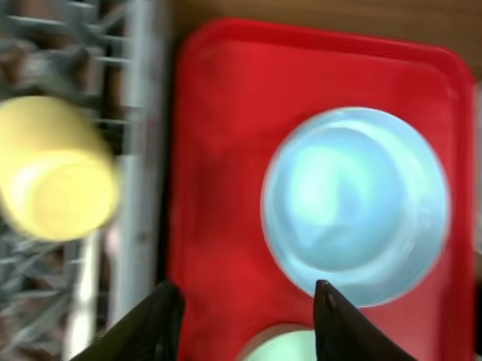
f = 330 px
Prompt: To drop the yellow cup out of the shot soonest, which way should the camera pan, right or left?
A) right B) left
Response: A) right

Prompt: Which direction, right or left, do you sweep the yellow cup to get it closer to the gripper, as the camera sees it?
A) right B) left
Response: A) right

